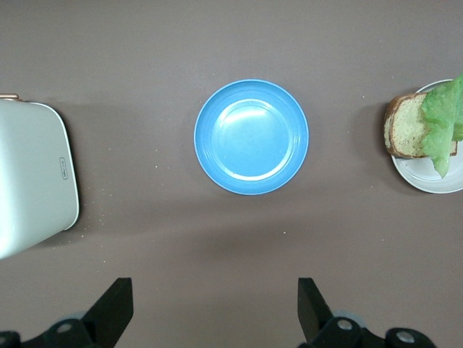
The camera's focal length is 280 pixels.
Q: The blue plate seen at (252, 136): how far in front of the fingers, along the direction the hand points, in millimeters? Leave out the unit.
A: 346
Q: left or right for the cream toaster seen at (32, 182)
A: left
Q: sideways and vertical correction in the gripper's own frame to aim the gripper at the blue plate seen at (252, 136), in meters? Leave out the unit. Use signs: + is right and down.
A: (+0.042, -0.104)
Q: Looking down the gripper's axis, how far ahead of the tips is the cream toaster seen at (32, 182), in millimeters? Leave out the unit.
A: 238
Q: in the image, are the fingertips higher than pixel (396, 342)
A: yes
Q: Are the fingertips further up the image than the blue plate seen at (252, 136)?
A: no
